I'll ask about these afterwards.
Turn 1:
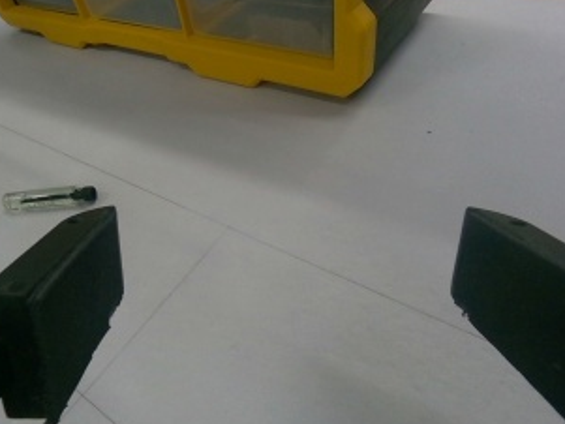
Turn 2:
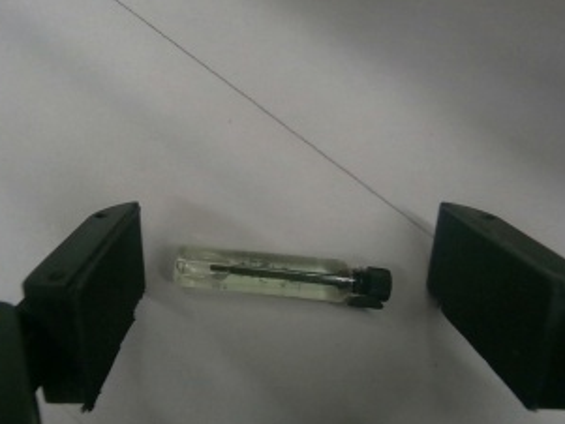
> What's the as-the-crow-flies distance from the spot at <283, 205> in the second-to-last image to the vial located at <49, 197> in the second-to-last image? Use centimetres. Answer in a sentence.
I'd say 12.9 cm.
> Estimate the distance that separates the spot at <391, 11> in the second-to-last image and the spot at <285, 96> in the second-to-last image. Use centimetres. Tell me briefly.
Roughly 7.8 cm in a straight line.
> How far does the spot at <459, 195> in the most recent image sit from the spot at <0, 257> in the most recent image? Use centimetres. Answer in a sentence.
They're about 12.5 cm apart.
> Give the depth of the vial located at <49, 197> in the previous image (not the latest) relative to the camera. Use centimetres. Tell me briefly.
21.4 cm, roughly.
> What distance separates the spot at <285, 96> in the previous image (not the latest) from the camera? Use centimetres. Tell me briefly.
26.7 cm or so.
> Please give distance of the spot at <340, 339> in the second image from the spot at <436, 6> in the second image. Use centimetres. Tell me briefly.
Somewhere around 9.8 cm.
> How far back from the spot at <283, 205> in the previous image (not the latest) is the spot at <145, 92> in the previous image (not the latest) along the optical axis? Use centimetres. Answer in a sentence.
That's about 8.6 cm.
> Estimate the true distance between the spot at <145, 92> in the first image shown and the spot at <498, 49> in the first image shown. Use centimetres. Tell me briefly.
Just about 24.5 cm.
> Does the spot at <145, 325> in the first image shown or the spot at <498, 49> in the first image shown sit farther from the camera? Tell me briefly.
The spot at <498, 49> in the first image shown.
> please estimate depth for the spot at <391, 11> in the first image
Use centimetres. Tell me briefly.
23.8 cm from the camera.
